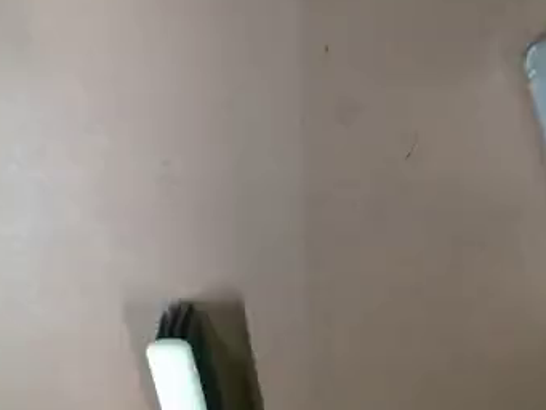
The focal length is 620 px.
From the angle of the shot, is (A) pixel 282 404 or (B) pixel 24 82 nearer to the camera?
(B) pixel 24 82

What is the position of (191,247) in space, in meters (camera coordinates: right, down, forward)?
(-0.069, 0.036, 0.522)

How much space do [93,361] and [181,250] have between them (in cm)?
14.7

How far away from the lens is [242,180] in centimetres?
49.8

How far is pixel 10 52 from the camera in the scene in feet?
1.592

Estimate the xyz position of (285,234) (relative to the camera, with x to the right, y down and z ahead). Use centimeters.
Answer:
(1.0, 2.4, 50.8)

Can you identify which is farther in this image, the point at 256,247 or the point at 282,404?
the point at 282,404

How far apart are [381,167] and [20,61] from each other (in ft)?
0.970

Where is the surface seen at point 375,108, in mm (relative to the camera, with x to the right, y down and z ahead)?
(76, -72, 468)

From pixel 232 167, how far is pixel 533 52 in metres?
0.232

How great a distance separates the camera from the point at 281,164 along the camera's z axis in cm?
49.0

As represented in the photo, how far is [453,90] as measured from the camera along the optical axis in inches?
17.99

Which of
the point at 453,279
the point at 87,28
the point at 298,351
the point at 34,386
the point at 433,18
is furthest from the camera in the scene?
the point at 34,386

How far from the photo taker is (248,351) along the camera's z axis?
1.799 ft

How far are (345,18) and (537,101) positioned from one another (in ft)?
0.489

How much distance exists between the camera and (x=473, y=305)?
51.0 centimetres

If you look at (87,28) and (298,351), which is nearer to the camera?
(87,28)

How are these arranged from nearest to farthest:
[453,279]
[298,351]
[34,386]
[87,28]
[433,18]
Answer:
[433,18]
[87,28]
[453,279]
[298,351]
[34,386]

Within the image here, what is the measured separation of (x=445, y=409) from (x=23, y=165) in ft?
1.381

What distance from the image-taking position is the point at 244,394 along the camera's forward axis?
564 mm

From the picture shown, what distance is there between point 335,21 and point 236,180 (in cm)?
14.3

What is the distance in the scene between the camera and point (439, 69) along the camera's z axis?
0.454 metres

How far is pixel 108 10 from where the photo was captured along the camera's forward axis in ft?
1.532
